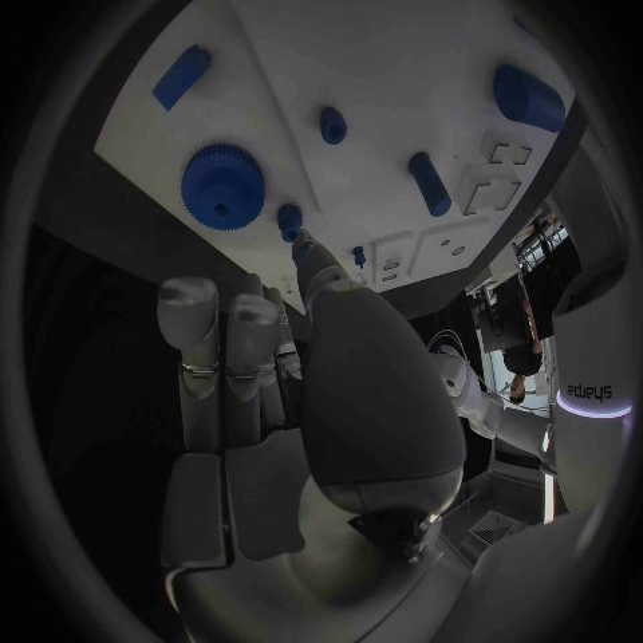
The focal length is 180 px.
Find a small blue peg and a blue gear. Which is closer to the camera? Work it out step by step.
Small blue peg: at (290, 219), depth ≈ 13.9 cm
Blue gear: at (224, 185), depth ≈ 9.2 cm
Comparison: 9.2 < 13.9
Closer: blue gear
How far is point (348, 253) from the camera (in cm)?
22.3
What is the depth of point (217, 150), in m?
0.082
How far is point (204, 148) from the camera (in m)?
0.083
